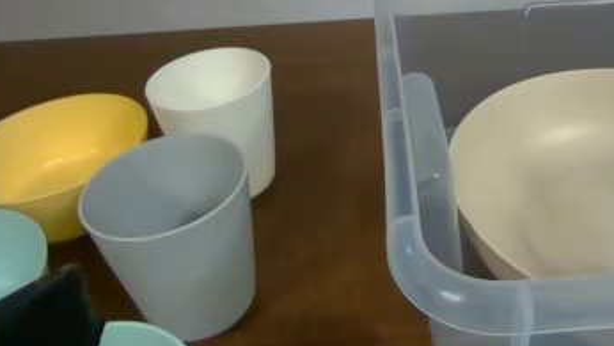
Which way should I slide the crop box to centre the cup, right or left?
Left.
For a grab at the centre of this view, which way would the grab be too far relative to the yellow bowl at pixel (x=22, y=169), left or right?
Right.
